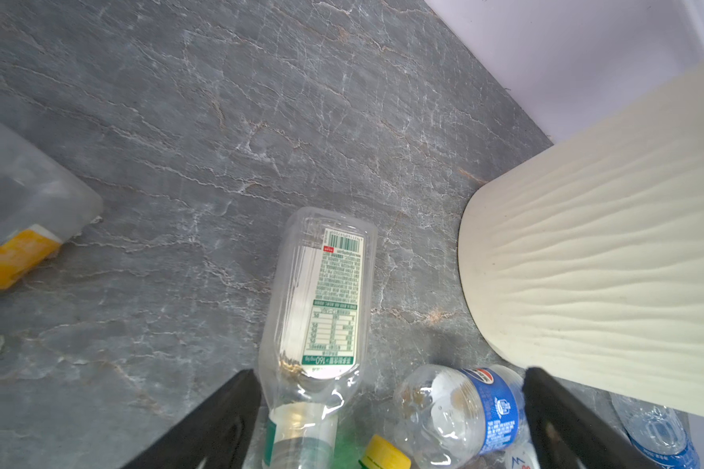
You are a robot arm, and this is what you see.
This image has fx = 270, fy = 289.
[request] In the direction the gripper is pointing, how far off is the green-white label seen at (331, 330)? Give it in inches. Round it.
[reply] 2
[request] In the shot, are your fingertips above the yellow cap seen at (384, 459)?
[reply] yes
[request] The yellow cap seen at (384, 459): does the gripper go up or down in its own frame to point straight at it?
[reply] down
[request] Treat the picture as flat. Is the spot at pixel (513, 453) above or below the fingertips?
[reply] below
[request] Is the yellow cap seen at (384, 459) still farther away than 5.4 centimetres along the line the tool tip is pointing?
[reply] no
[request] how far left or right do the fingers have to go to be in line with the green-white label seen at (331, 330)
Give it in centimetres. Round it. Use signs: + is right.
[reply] -3
